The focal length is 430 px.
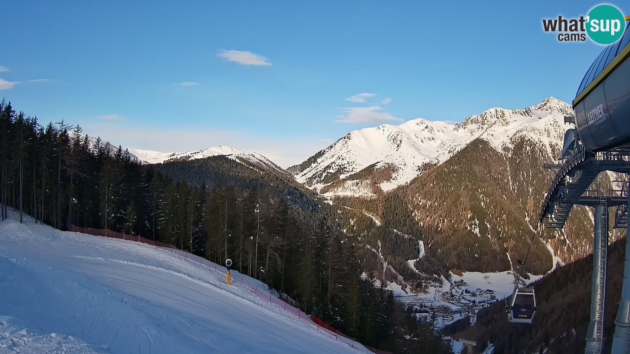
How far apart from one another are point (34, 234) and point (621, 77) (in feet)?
140

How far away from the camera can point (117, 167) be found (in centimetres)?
5256

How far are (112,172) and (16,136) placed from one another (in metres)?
9.44

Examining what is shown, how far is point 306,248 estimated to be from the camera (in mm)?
43969

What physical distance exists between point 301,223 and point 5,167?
4467 cm

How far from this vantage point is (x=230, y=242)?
152 ft

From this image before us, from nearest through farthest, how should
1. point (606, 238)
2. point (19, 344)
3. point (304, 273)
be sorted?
point (19, 344), point (606, 238), point (304, 273)

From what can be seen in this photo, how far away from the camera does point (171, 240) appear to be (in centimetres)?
5128

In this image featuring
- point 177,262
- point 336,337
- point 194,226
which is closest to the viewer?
point 336,337

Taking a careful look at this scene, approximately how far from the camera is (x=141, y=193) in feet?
186

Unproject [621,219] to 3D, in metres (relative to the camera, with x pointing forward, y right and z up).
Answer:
(18.75, 13.22, -1.83)

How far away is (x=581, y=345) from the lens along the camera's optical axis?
1608 inches

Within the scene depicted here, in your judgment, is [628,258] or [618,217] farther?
[618,217]

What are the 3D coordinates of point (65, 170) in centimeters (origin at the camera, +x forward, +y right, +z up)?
(5006, -2868, 74)

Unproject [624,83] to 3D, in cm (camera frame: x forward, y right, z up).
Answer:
(884, 630, 191)

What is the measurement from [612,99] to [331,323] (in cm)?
3579

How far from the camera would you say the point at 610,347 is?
1452 inches

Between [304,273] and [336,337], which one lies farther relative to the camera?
[304,273]

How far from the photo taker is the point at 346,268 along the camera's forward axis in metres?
43.4

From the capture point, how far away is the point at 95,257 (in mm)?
30516

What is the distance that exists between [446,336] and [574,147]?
68383 mm

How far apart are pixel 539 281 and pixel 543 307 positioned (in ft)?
60.8

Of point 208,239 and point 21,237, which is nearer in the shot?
point 21,237
